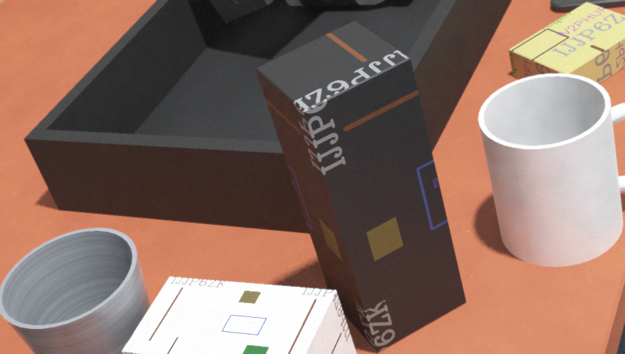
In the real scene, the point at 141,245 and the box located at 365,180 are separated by 28 centimetres, point to point.
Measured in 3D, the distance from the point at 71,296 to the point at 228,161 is 15 centimetres.
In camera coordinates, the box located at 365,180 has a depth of 62 centimetres.
